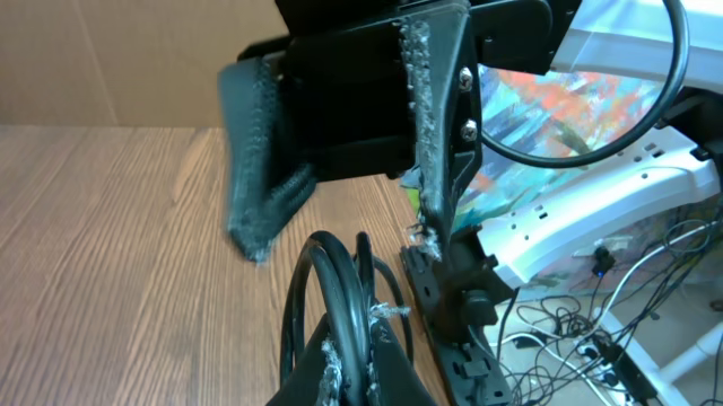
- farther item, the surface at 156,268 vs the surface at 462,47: The surface at 156,268.
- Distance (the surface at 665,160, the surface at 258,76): 13.3in.
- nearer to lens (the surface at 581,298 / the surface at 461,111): The surface at 461,111.
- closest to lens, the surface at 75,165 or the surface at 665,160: The surface at 665,160.
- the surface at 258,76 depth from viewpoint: 5.3in.
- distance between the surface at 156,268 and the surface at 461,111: 20.2in.
